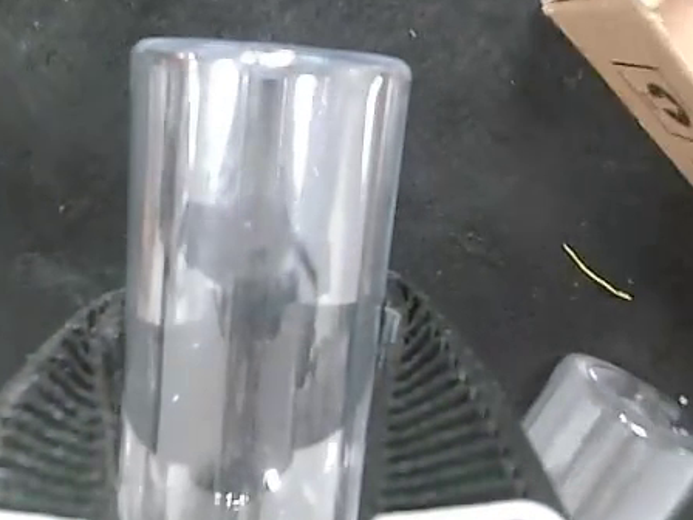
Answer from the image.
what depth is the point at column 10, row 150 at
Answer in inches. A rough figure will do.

Depth: 7 inches.

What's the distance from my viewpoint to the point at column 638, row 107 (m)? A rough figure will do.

Roughly 0.18 meters from the viewpoint.

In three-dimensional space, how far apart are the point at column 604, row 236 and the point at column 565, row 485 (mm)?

Somewhere around 65 millimeters.

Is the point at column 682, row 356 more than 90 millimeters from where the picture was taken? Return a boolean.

true

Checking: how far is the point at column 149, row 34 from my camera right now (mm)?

The camera is 174 millimeters from the point at column 149, row 34.

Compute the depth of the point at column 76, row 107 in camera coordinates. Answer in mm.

Estimated at 179 millimeters.

